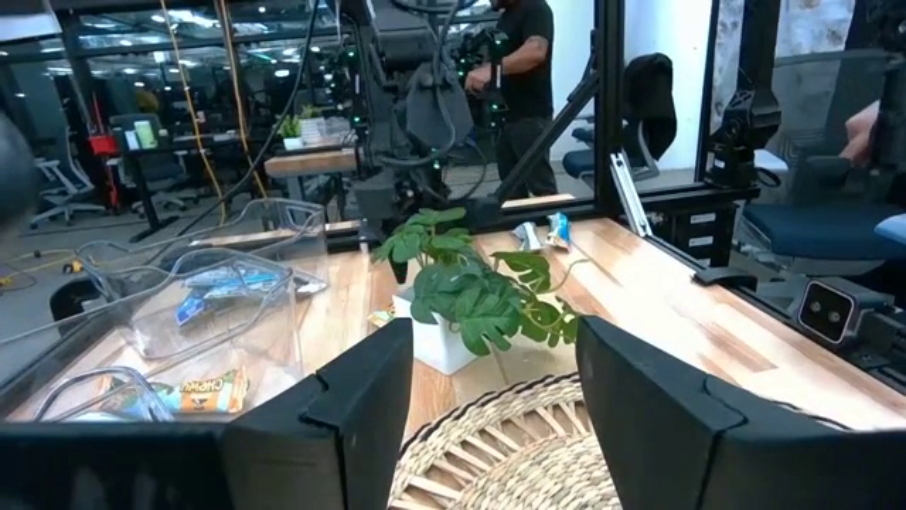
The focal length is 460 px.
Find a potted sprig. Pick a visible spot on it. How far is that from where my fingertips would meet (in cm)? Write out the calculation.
Where the fingertips would meet: pixel (499, 340), depth ≈ 11.0 cm
Potted sprig: pixel (473, 305), depth ≈ 33.3 cm
Ahead = object depth - fingertip depth = 33.3 - 11.0 = 22.3 cm
Right of the fingertips ≈ 0.2 cm
Down from the fingertips ≈ 1.4 cm
Straight-line distance = √(ahead² + right² + down²) = √(22.3² + 0.2² + 1.4²) = 22.3 cm
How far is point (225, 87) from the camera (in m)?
3.59
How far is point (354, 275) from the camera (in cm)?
64.9
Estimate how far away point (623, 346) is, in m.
0.09
